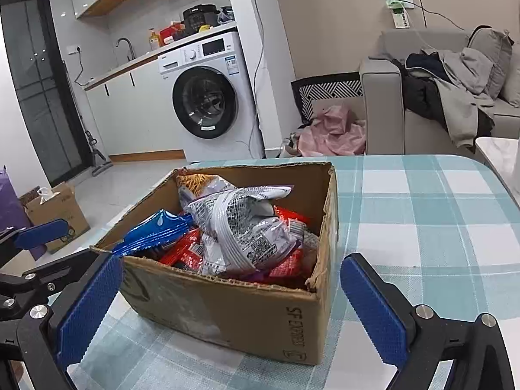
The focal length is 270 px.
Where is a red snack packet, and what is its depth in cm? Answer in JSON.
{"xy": [186, 254], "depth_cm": 23.1}
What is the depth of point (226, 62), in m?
1.79
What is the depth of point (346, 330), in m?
0.21
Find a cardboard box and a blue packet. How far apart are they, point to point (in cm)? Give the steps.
Cardboard box: at (268, 321), depth ≈ 16.1 cm
Blue packet: at (157, 233), depth ≈ 22.4 cm
Gap in the image plane ≈ 10.2 cm
Depth gap = 22.4 − 16.1 = 6.3 cm
Distance = √(gap in the image plane² + depth gap²) = √(10.2² + 6.3²) = 12.0 cm
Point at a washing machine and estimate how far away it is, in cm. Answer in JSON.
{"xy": [213, 100], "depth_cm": 208.9}
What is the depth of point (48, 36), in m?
2.24
